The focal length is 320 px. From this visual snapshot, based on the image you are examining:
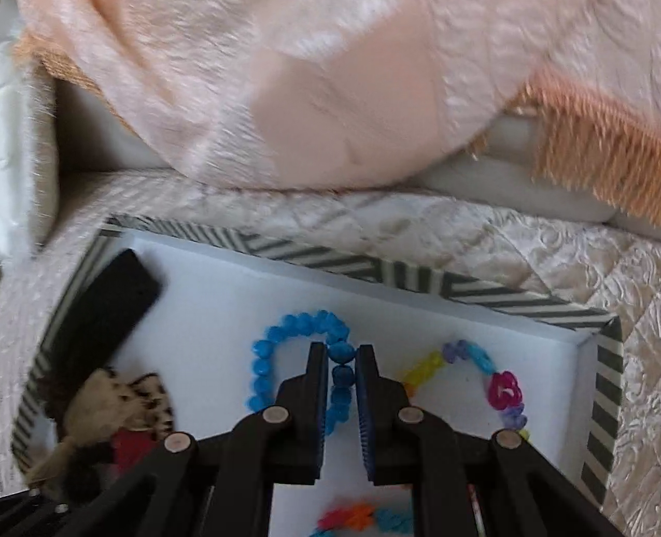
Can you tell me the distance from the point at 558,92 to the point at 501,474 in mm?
139

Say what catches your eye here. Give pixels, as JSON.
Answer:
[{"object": "blue bead bracelet", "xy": [267, 358]}]

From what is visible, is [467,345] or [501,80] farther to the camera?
[467,345]

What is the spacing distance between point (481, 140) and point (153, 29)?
238 millimetres

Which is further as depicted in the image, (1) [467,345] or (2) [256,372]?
(2) [256,372]

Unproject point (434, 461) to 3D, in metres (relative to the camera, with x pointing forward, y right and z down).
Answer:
(0.060, 0.023, 0.044)

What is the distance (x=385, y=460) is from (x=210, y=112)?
0.702 feet

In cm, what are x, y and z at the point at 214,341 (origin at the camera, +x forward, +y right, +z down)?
(16.7, -6.5, 4.1)

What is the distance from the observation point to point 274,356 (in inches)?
6.06

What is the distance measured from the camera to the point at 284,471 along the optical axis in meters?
0.067

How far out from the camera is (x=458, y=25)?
0.271ft

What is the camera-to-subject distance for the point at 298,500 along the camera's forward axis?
114 millimetres

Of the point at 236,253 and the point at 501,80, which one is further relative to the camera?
the point at 236,253

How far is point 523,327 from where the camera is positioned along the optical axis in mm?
122

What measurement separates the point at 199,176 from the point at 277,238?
0.390 feet

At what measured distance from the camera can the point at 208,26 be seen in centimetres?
14.5

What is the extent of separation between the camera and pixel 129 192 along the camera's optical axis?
1.071 feet

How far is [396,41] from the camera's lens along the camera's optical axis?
0.099m
